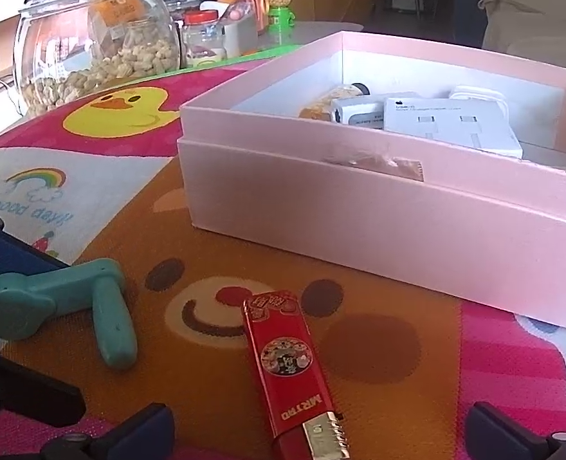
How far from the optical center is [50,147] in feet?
1.20

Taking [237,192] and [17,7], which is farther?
[17,7]

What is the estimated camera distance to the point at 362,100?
287 mm

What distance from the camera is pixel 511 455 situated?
0.292 feet

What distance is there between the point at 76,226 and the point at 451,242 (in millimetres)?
207

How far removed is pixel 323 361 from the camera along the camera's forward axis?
0.17 meters

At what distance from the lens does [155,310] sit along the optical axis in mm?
200

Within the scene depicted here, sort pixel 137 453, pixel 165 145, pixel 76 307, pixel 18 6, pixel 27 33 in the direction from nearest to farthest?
pixel 137 453, pixel 76 307, pixel 165 145, pixel 27 33, pixel 18 6

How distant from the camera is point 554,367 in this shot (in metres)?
0.16

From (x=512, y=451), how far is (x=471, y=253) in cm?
9.9

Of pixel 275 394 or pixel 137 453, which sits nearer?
pixel 137 453

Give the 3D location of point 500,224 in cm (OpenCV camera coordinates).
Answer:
(8.0, -0.4, 16.4)

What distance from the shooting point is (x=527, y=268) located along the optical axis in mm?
167

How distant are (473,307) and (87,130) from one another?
34.2 centimetres

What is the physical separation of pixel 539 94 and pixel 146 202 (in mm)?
272

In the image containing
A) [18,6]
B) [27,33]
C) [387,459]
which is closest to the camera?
[387,459]

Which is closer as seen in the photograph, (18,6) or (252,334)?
(252,334)

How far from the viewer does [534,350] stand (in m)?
0.16

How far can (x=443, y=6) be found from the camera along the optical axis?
3460mm

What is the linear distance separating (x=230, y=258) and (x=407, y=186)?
0.09 metres

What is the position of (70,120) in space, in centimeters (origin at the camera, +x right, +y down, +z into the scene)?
(-19.7, -10.6, 40.9)

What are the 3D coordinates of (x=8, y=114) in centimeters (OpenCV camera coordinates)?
(-126.1, -57.0, 191.1)

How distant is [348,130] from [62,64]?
0.61 meters
